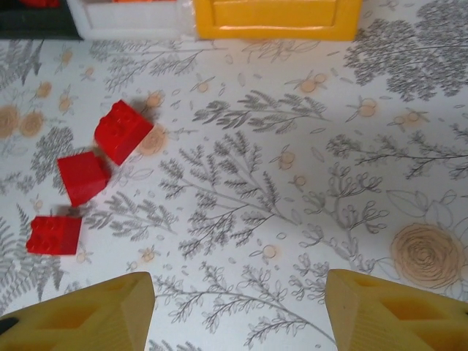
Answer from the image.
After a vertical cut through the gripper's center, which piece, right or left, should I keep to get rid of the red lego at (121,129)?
right

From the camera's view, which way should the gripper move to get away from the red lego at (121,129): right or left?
right

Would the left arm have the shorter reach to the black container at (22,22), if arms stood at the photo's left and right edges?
yes

